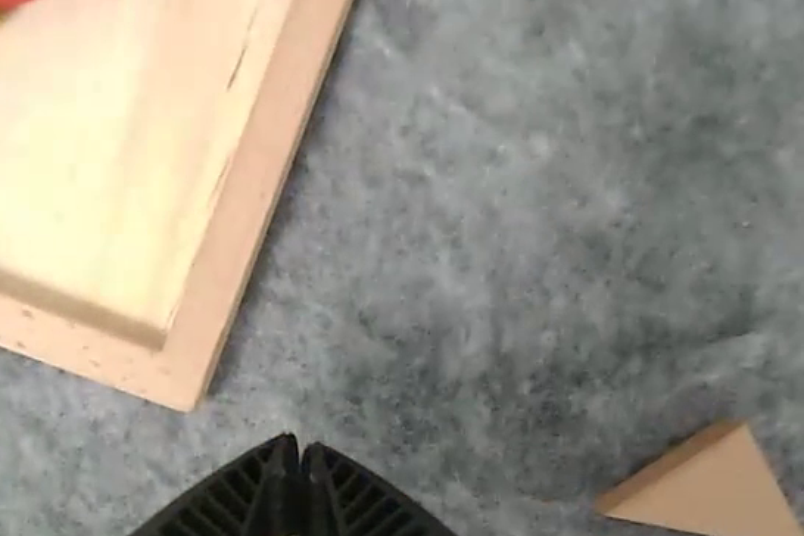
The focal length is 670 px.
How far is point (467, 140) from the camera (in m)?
0.14
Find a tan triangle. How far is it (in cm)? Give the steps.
Location: (711, 489)
Opposite edges: (699, 533), (721, 422)
Size in the image = √((721 - 699)² + (533 - 422)²) = 113 px
Real size ≈ 2.3 cm
Distance from the camera = focal length × real size / size in the image = 670 × 2.3 / 113 = 13.6 cm
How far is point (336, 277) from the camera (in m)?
0.14
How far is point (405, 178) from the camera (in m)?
0.14
